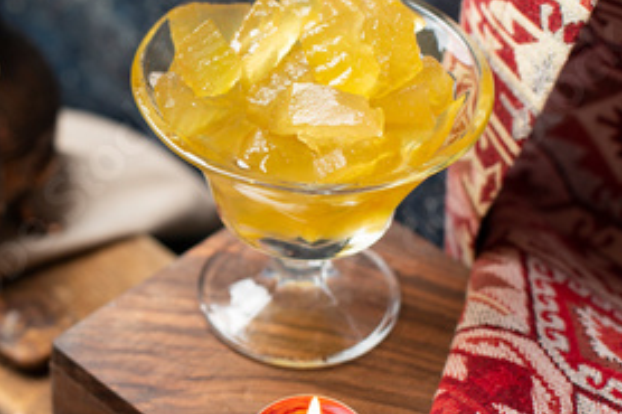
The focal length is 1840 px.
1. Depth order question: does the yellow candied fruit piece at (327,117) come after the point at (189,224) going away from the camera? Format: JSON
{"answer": false}
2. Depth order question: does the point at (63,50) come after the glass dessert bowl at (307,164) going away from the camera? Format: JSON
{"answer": true}
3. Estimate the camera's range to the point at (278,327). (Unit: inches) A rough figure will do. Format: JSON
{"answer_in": 26}
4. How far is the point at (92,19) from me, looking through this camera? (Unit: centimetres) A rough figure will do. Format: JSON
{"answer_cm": 96}
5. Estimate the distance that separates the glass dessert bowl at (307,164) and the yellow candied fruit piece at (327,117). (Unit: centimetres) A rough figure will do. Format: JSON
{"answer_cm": 2}
